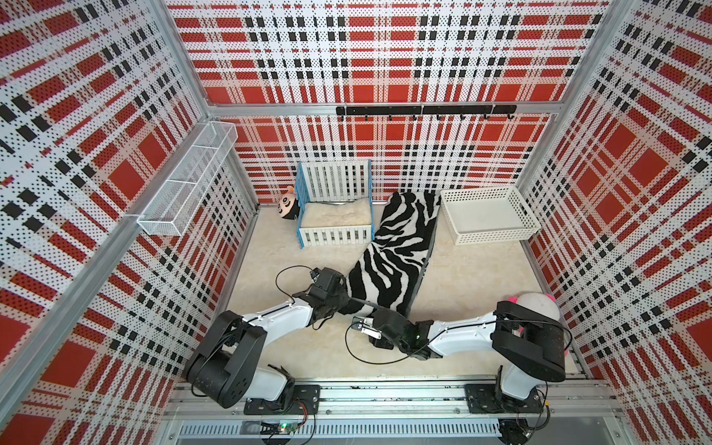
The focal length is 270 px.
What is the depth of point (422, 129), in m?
1.012
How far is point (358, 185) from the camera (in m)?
1.203
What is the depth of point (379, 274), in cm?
98.0
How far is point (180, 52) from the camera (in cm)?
77.4
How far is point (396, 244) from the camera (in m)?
1.067
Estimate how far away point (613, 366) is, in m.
0.760
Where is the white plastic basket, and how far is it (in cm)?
(506, 219), 118.2 cm
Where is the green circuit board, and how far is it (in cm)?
(267, 428), 73.5 cm
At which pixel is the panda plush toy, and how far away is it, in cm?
(288, 207), 111.2 cm
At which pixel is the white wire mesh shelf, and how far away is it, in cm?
(193, 183), 71.0 cm
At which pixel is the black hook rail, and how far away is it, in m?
(488, 110), 0.899 m
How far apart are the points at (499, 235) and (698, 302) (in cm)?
54.4
